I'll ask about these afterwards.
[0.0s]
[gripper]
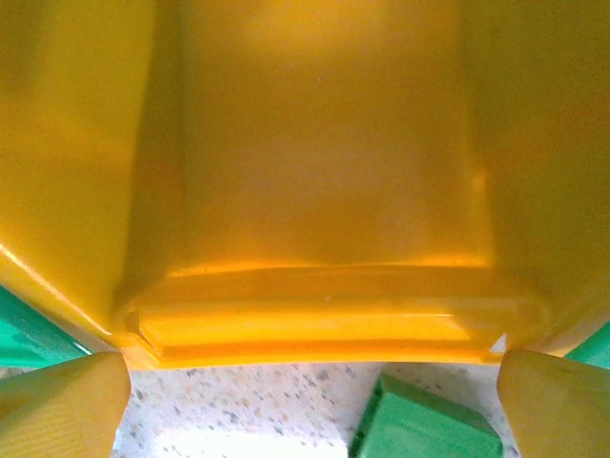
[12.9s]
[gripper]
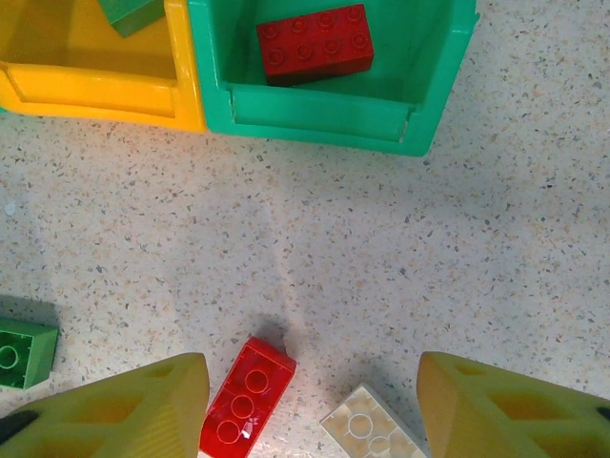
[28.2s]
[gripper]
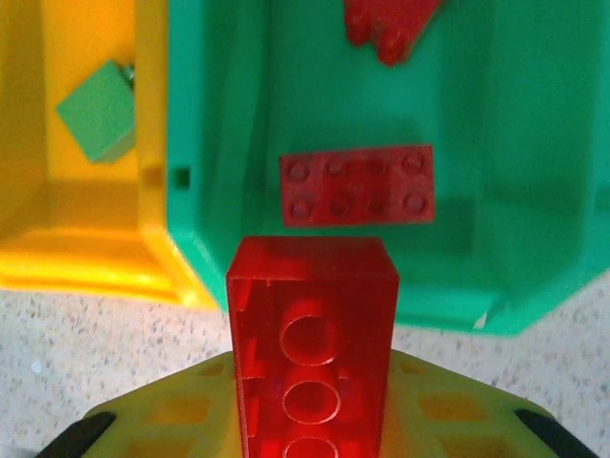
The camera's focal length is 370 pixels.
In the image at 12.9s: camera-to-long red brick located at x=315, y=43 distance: 21.2 centimetres
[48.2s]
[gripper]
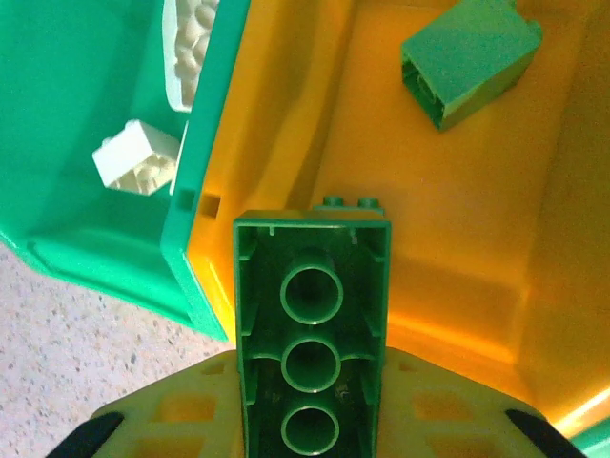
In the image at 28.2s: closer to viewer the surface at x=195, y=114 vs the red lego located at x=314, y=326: the red lego located at x=314, y=326
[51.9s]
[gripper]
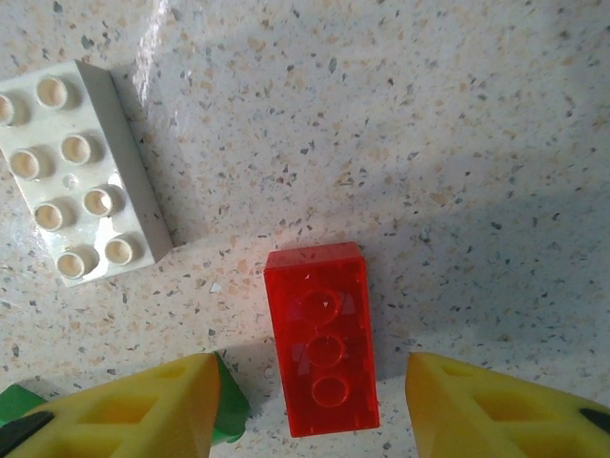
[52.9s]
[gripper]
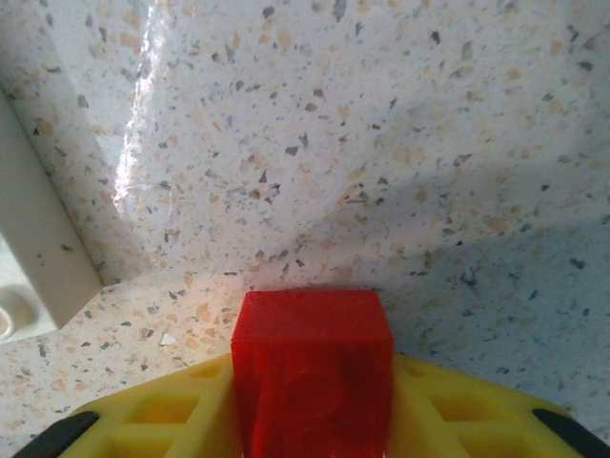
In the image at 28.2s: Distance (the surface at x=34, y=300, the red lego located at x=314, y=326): 21.5 centimetres
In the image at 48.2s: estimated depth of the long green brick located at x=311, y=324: 8.1 centimetres
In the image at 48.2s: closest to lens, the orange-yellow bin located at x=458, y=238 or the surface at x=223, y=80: the surface at x=223, y=80
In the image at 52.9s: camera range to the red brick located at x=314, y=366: 7.5 centimetres
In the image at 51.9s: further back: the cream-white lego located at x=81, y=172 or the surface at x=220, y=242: the surface at x=220, y=242
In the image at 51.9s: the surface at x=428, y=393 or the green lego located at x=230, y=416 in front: the surface at x=428, y=393
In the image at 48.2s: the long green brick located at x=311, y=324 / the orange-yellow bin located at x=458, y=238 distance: 10.5 centimetres
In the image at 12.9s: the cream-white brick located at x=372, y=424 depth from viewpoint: 20.0 centimetres
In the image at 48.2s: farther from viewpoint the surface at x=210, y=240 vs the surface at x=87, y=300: the surface at x=87, y=300
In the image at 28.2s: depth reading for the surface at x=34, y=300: 21.5 centimetres
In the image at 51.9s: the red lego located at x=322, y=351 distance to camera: 12.3 centimetres
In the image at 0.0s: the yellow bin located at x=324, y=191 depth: 13.1 centimetres
